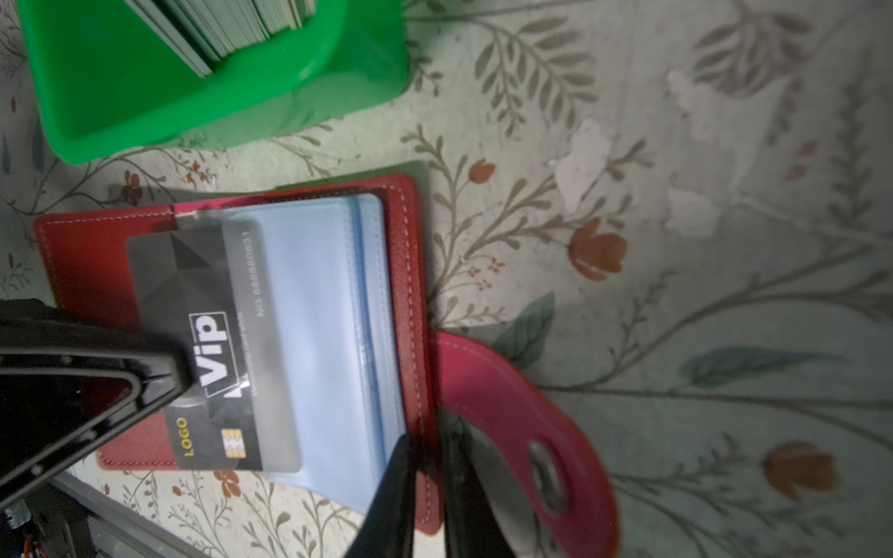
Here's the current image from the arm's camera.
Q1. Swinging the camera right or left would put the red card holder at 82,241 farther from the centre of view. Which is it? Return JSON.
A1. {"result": "right"}

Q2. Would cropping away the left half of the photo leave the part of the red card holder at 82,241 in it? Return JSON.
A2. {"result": "no"}

